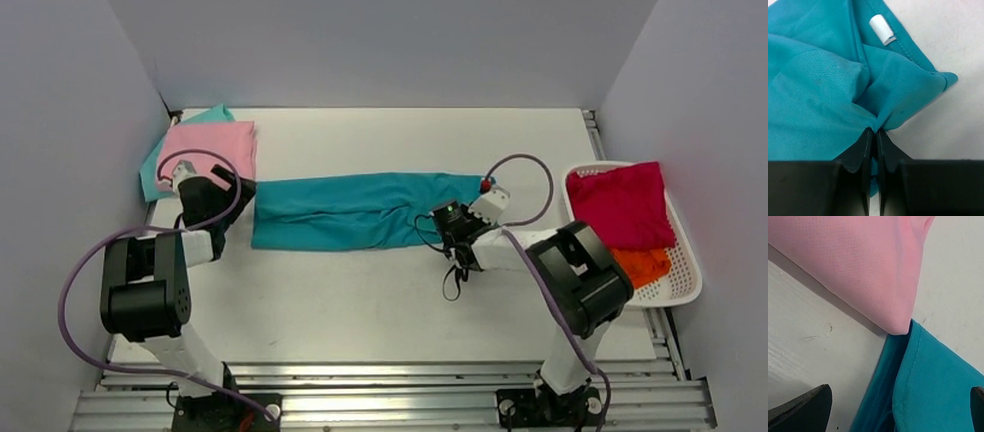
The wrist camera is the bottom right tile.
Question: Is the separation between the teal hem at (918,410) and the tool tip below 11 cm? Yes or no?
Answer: Yes

